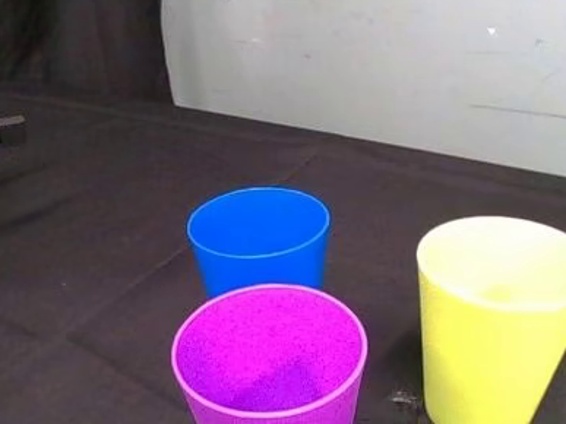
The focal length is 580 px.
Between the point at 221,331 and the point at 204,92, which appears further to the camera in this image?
the point at 204,92

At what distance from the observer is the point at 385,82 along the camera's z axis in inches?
31.82

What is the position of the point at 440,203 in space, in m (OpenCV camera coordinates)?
(0.114, -0.005, 0.434)

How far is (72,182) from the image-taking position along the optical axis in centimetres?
50.8

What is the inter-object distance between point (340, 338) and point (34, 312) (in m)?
0.221

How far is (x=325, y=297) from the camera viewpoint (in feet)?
0.668

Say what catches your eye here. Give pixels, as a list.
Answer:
- purple cup (269,408)

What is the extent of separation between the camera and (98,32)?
0.904 meters

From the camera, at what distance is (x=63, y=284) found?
365 mm

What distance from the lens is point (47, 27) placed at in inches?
34.36

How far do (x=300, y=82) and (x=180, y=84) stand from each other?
0.263 m

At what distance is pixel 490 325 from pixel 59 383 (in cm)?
21.1

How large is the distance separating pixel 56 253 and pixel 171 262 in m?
0.089

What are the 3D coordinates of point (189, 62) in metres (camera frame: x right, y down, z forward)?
(-0.163, -0.257, 1.013)

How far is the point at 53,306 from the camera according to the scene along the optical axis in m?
0.344

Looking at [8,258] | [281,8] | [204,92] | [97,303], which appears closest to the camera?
[97,303]

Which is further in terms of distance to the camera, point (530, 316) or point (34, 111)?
point (34, 111)

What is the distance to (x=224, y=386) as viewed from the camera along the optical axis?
216mm
